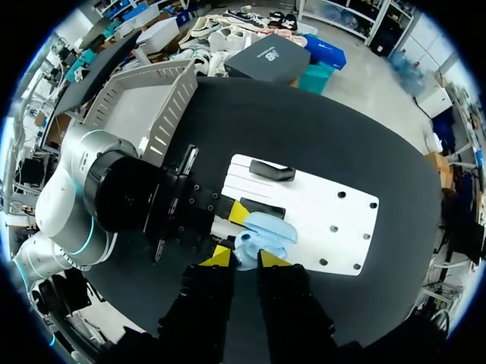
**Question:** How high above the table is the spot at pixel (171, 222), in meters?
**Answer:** 0.127 m

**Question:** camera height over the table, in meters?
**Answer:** 0.267 m

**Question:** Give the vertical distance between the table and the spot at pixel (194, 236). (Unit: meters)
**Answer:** 0.124 m

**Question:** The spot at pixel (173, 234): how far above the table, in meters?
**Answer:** 0.125 m

